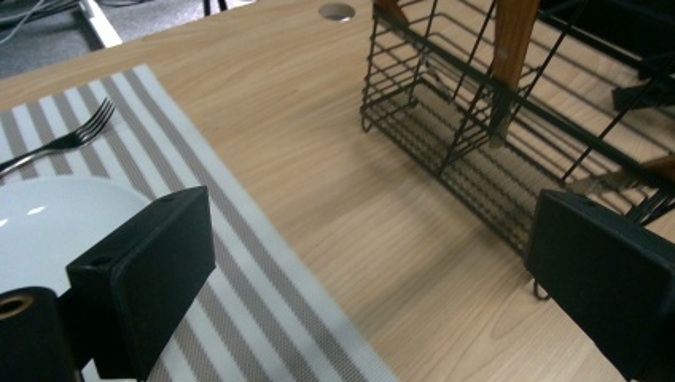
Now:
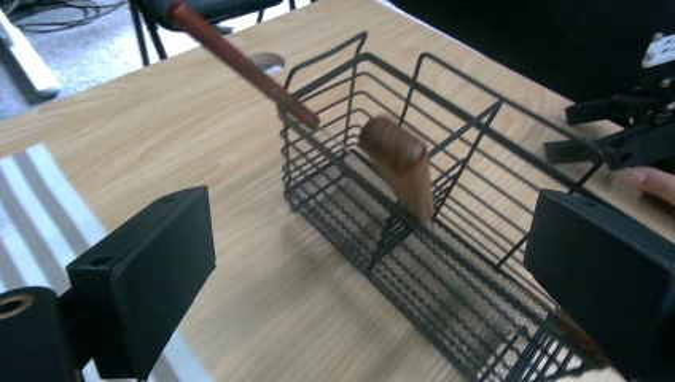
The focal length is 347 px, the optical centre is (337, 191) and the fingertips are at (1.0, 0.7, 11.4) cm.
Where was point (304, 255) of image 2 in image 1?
[374, 166]
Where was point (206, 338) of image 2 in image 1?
[287, 221]
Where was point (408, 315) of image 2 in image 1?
[479, 215]
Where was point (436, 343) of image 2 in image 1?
[505, 238]
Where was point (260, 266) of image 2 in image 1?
[334, 171]
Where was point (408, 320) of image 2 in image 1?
[478, 220]
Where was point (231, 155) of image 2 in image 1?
[307, 83]
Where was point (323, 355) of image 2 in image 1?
[392, 245]
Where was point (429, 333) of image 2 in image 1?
[497, 231]
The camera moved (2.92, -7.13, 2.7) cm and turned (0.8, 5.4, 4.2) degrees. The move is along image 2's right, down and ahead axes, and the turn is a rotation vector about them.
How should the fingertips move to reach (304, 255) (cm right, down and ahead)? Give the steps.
Match in image 1: (374, 166)
Lens distortion: small
Without the rotation = (374, 166) rotated by (-0.8, -5.4, -4.2) degrees = (339, 170)
Shift in y = 170 - 255 = -85 px
Pixels from centre = 170 - 191 = -21 px
Depth = (focal length * move down - pixels from centre * move ahead) / shift = (347 * (-7.13) - (-21) * 2.7) / (-85) = (-2474.11 - (-56.7)) / (-85) = -2417.41 / (-85) = 28.4 cm
Right of the camera = (x - centre x) * depth / focal length = (304 - 337) * 28.4 / 347 = -2.7 cm
Down from the camera = (y - centre y) * depth / focal length = (255 - 191) * 28.4 / 347 = 5.2 cm
Offset = (right, down, depth) - fingertips = (-2.7, 5.2, 28.4) - (1.0, 0.7, 11.4) = (-3.7, 4.5, 17.0) cm
Is that point where the fingertips would close? no
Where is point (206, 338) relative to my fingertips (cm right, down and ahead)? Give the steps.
Match in image 1: (287, 221)
Lens distortion: small
Without the rotation = (287, 221) rotated by (-0.8, -5.4, -4.2) degrees = (256, 231)
Shift in y = 231 - 338 = -107 px
Pixels from centre = 231 - 191 = 40 px
Depth = (focal length * move down - pixels from centre * move ahead) / shift = (347 * (-7.13) - 40 * 2.7) / (-107) = (-2474.11 - 108) / (-107) = -2582.11 / (-107) = 24.1 cm
Right of the camera = (x - centre x) * depth / focal length = (206 - 337) * 24.1 / 347 = -9.1 cm
Down from the camera = (y - centre y) * depth / focal length = (338 - 191) * 24.1 / 347 = 10.2 cm
Offset = (right, down, depth) - fingertips = (-9.1, 10.2, 24.1) - (1.0, 0.7, 11.4) = (-10.1, 9.5, 12.7) cm
Is that point where the fingertips would close? no
